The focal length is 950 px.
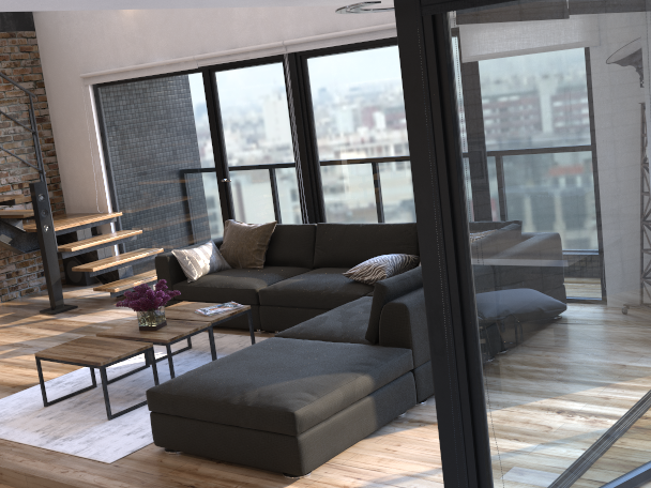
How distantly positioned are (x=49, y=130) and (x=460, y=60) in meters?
7.72

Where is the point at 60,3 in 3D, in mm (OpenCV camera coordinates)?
(-696, -631, 2491)

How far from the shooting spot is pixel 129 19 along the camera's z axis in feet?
29.4

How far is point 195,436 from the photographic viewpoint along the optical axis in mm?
4670

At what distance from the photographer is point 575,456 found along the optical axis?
10.0 feet

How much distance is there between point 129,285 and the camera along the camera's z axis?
864 centimetres

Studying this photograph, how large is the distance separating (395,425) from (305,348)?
0.65 meters

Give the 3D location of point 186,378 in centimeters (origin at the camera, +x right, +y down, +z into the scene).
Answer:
(-71, 69, 485)

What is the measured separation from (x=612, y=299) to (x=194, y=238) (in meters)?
6.60

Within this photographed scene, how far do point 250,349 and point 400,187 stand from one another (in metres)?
2.75

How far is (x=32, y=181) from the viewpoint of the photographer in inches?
341

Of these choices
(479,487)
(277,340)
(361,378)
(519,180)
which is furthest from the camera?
(277,340)

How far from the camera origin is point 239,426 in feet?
14.7

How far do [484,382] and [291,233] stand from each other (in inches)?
179

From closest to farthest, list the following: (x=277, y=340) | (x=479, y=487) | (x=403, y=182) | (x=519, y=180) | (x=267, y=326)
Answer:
(x=519, y=180) → (x=479, y=487) → (x=277, y=340) → (x=267, y=326) → (x=403, y=182)

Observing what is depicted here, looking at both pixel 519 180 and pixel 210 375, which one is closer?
pixel 519 180

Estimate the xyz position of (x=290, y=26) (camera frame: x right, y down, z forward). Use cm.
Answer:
(-29, -179, 782)

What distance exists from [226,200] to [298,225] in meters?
1.33

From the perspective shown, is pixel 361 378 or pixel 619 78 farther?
pixel 361 378

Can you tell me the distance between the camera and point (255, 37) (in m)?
8.07

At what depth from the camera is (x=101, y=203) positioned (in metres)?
9.74

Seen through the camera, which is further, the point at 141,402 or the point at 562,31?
the point at 141,402

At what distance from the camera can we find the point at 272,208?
846cm
